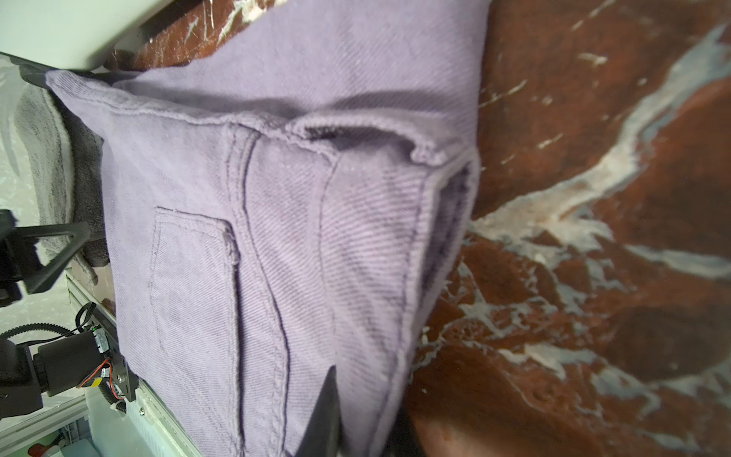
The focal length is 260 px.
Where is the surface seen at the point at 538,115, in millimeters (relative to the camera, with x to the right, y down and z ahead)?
(52, -31, 74)

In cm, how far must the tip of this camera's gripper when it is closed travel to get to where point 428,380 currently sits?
3.1

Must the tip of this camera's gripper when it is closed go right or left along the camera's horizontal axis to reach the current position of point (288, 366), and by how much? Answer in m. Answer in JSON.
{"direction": "left", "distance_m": 0.029}

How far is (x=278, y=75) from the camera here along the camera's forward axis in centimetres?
9.9

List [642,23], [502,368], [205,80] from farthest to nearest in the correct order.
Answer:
[205,80] → [502,368] → [642,23]

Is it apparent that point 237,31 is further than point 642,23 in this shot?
Yes

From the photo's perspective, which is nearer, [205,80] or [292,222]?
[292,222]

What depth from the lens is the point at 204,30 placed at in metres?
0.156

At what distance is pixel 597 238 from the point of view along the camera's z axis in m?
0.070

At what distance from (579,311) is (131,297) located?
304 millimetres

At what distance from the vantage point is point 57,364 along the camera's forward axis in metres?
0.320

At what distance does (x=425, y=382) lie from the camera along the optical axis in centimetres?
10.4

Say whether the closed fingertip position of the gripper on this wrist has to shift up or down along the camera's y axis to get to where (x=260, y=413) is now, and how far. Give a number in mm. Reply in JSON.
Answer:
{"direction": "down", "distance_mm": 36}

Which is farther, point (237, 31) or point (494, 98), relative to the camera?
point (237, 31)

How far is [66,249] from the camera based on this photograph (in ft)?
0.842

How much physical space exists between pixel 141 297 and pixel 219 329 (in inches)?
4.80

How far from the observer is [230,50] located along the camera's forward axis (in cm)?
12.0

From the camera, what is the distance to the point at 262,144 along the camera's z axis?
0.295ft

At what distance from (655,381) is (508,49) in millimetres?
93

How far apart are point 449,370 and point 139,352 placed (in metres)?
0.267

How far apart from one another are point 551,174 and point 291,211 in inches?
3.17

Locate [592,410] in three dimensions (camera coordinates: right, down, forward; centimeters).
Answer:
(6.9, 4.9, 7.5)

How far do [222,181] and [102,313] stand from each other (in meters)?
0.463

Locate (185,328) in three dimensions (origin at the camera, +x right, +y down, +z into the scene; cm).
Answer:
(-10.4, 5.6, 15.7)

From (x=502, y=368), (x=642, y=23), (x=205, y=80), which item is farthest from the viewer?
(x=205, y=80)

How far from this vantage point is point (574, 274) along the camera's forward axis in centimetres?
7.4

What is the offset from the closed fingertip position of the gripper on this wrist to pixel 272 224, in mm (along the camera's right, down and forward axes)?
(-30, -53, 2)
